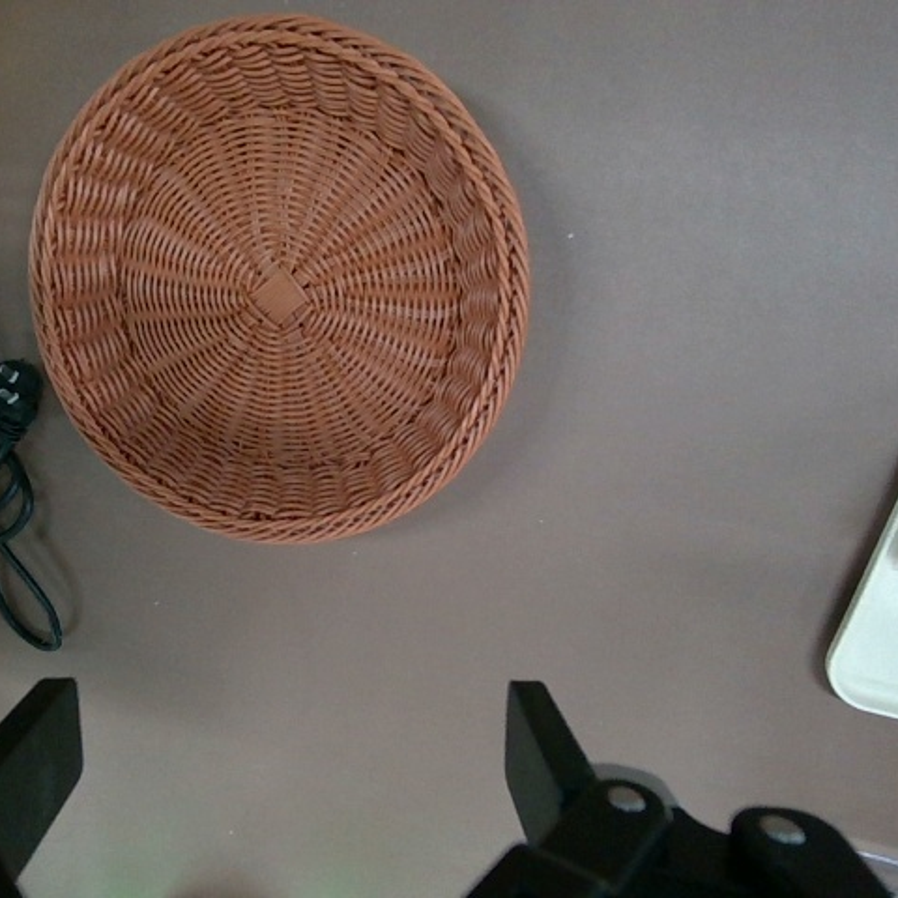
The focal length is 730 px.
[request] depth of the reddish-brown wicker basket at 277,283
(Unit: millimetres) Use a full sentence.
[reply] The reddish-brown wicker basket at 277,283 lies at roughly 445 millimeters from the camera.
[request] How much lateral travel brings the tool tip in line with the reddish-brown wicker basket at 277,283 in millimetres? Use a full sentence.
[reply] Lining my fingers up with the reddish-brown wicker basket at 277,283 takes a sideways move of 32 millimeters left.
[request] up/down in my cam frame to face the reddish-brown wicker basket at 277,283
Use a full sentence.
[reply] In my own camera frame, to point at the reddish-brown wicker basket at 277,283 I have to go up.
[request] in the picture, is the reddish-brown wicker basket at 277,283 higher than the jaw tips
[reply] Yes.
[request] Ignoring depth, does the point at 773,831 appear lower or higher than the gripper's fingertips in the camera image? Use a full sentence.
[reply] In the camera image, the point at 773,831 appears lower than the gripper's fingertips.
